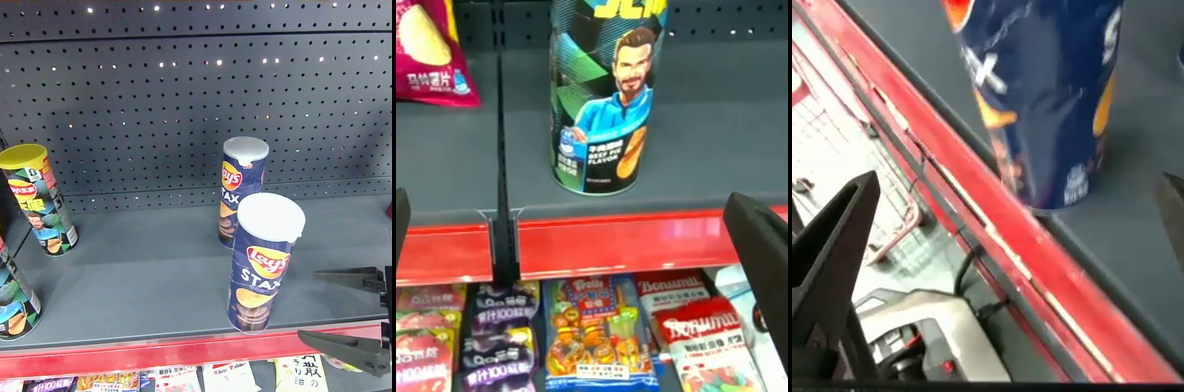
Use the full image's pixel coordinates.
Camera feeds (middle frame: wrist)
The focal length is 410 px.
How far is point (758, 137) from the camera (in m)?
0.336
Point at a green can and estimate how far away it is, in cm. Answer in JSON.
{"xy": [609, 93], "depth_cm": 22.8}
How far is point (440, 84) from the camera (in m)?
0.365
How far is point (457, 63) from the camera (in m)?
0.370
